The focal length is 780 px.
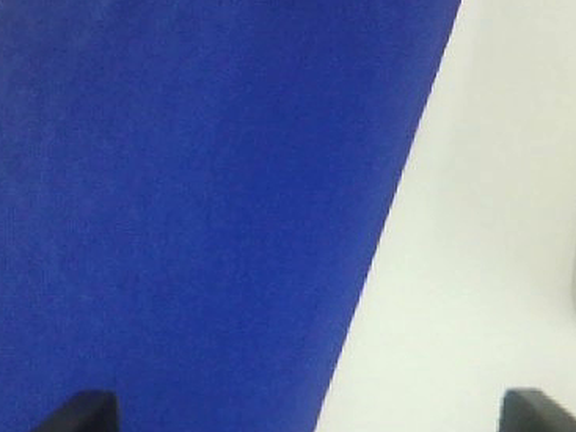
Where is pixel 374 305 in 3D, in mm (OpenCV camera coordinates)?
(54, 56, 487)

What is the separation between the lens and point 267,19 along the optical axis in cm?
57.0

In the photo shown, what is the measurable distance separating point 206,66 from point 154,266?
150mm

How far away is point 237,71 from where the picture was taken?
0.56 meters

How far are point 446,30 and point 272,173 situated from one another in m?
0.16

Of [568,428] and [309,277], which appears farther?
[309,277]

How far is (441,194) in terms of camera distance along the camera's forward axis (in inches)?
20.04

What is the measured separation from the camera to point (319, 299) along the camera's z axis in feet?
1.61

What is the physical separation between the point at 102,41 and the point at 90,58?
1.6cm

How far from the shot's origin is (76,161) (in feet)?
1.79

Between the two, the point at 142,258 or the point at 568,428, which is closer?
the point at 568,428

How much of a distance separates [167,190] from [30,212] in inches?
3.69

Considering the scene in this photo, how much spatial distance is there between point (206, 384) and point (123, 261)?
0.328 feet

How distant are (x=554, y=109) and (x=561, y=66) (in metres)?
0.03

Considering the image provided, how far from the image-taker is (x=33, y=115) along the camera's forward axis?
0.56 m

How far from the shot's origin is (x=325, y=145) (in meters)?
0.53

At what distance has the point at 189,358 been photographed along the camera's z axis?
487 mm

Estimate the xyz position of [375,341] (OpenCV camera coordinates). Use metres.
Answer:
(0.054, 0.077, 0.479)

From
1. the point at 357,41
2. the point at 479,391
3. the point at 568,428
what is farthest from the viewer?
the point at 357,41

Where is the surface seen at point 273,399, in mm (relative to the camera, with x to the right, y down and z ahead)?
(-9, 111, 472)

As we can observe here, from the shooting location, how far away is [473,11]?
0.56 metres

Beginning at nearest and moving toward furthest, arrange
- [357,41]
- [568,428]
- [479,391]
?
[568,428] → [479,391] → [357,41]

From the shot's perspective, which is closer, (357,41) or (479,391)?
(479,391)
